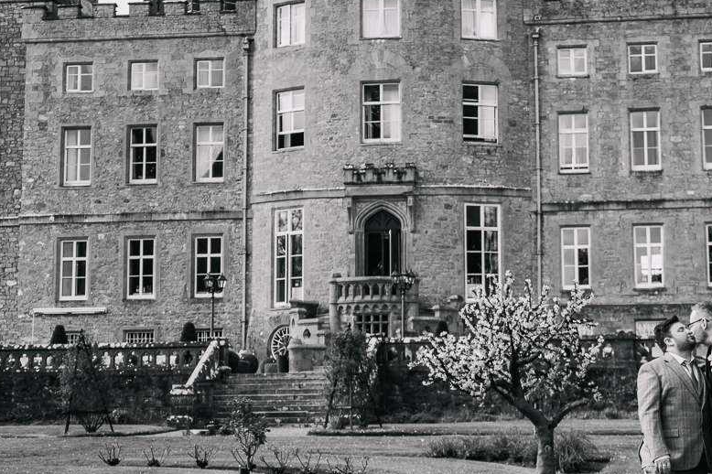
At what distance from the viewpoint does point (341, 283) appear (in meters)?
36.8

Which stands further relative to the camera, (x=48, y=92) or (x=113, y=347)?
(x=48, y=92)

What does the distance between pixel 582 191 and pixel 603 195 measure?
59 cm

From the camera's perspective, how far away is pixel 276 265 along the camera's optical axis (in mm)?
38693

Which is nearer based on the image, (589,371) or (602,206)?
(589,371)

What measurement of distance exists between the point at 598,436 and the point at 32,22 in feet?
81.1

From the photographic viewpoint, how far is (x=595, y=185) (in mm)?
38629

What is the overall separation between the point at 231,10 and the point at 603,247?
12.8 metres

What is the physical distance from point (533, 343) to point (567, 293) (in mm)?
22324

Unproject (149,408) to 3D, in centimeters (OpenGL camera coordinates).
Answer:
(-447, -373, -3167)

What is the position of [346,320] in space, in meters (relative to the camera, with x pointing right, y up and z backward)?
(-0.22, -2.14, -36.58)

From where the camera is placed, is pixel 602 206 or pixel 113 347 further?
pixel 602 206

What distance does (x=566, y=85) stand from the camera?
3913 centimetres

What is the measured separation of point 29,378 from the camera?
32.4 m

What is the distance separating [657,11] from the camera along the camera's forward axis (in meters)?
39.0

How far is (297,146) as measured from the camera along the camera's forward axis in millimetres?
38923

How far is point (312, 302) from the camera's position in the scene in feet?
122

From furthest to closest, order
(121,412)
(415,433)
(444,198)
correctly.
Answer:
(444,198) → (121,412) → (415,433)

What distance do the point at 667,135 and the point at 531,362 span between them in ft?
78.2

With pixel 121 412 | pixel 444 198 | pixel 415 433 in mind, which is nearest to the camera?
pixel 415 433

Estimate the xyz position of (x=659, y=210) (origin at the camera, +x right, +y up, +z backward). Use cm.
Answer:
(838, 73, -3844)

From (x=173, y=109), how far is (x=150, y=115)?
0.71 metres

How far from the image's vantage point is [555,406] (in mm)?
18873
